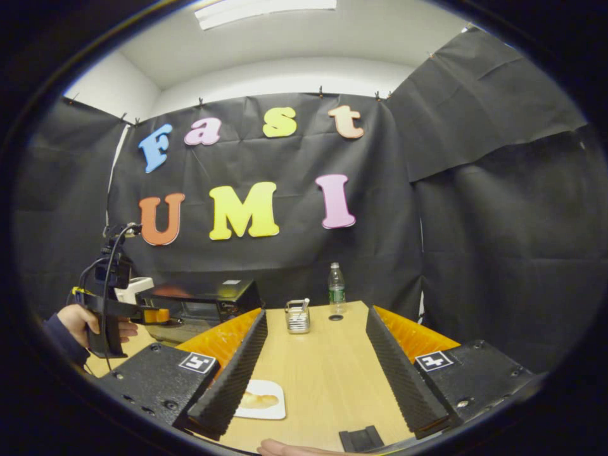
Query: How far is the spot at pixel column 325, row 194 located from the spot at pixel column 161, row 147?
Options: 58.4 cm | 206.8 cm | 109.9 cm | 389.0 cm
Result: 109.9 cm
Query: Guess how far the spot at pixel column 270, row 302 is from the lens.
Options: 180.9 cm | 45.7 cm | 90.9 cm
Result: 90.9 cm
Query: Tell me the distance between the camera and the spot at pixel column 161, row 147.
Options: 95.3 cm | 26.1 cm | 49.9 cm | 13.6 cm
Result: 95.3 cm
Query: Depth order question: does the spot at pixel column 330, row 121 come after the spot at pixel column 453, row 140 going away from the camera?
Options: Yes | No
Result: Yes
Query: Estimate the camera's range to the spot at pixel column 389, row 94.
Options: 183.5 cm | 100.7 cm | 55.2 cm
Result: 100.7 cm
